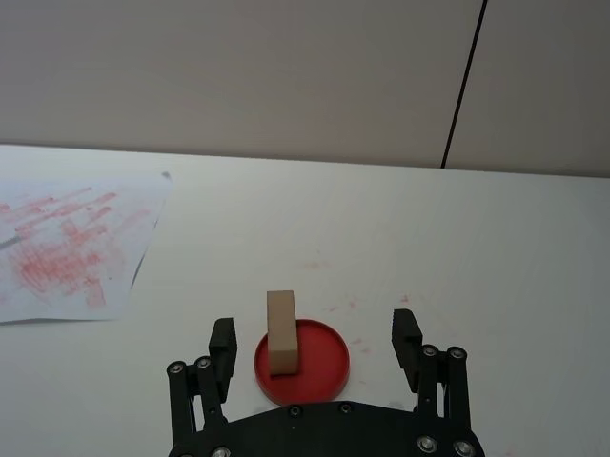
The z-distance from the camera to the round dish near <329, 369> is 26.9 cm.
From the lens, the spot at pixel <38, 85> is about 45.2 cm away.
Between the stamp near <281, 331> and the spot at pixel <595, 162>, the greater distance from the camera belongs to the spot at pixel <595, 162>.
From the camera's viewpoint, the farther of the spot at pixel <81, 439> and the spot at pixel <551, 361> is the spot at pixel <551, 361>.
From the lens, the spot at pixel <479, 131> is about 42.2 cm away.
